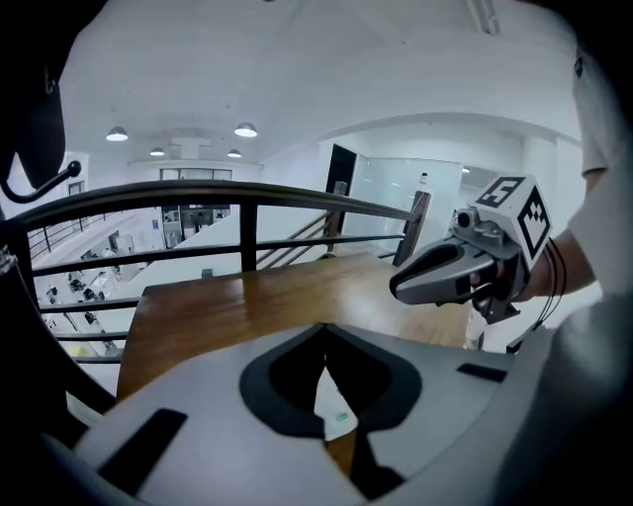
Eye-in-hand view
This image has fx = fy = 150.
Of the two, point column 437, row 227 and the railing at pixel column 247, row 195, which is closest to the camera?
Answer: the railing at pixel column 247, row 195
